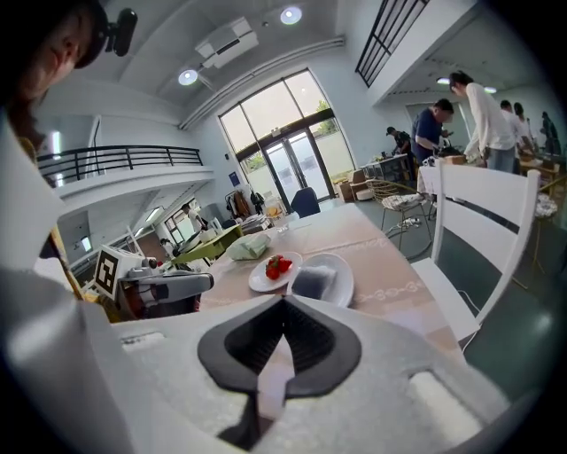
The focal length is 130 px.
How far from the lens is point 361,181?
3.050 m

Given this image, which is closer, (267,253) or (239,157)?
(267,253)

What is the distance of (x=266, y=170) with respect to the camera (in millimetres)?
4308

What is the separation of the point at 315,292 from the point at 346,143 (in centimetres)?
457.8

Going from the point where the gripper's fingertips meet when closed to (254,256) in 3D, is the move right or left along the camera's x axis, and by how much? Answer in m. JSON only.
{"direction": "left", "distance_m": 0.099}

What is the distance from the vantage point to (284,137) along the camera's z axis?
3.780 m

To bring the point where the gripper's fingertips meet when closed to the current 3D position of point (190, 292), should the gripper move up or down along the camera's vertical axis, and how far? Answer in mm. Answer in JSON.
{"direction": "down", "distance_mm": 25}

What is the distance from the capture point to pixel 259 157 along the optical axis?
417.5 centimetres

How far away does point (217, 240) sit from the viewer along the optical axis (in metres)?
1.431

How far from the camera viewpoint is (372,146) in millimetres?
3095

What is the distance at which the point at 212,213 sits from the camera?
4445mm

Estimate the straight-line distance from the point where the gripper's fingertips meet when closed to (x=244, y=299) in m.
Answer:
0.226

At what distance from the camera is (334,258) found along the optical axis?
0.275 meters

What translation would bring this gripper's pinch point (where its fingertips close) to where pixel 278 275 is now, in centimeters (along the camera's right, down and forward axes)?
(-0.8, 5.8, 19.7)

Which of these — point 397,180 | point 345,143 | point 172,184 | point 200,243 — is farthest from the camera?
point 345,143

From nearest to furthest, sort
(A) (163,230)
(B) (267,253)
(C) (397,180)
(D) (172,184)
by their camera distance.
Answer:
(B) (267,253)
(C) (397,180)
(D) (172,184)
(A) (163,230)

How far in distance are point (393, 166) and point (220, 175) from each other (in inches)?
200.80

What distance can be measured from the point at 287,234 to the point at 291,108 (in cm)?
472.2

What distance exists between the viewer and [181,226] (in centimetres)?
496.0

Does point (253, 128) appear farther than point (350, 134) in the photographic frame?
Yes

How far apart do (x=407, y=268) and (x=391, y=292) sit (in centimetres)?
6.1

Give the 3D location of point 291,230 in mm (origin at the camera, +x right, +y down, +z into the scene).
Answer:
(30, 9, 584)

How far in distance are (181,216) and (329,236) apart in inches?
249.85

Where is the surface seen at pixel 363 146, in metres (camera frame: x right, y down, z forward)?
(2.250, -2.330, 3.177)

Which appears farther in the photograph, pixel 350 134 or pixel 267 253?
pixel 350 134

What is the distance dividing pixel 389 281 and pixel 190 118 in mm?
5859

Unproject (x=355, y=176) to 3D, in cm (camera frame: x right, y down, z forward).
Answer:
(179.9, -130.4, 307.0)
